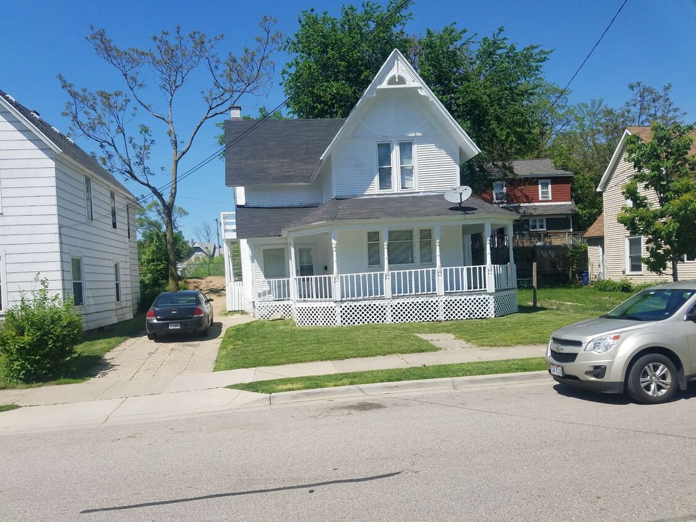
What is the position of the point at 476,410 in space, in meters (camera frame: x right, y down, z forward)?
(1.82, 2.12, 7.85)

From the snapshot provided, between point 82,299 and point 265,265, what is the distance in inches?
269

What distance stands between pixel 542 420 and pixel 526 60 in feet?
94.3

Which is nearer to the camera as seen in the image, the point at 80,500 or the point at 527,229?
the point at 80,500

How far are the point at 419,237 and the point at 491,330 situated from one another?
571cm

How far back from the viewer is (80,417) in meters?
8.84

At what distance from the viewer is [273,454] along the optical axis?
6324 millimetres

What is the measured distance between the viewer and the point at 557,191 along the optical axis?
142 ft

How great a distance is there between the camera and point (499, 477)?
17.0ft

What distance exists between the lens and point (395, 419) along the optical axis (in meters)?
7.57

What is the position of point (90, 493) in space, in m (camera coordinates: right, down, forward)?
(-2.51, 2.26, 5.38)

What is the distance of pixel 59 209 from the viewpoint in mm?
16500

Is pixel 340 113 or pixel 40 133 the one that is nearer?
pixel 40 133

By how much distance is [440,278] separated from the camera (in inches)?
700

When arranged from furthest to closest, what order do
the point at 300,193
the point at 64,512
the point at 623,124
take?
1. the point at 623,124
2. the point at 300,193
3. the point at 64,512

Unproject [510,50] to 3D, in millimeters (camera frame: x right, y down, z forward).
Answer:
(9192, -11901, 31266)

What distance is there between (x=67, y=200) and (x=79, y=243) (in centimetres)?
161

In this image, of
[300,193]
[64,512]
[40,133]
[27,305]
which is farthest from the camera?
[300,193]

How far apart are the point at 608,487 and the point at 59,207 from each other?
645 inches

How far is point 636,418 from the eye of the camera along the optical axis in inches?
277

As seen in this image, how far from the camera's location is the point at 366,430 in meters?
7.09

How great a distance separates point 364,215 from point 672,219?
853 cm

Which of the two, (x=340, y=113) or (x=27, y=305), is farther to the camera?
(x=340, y=113)
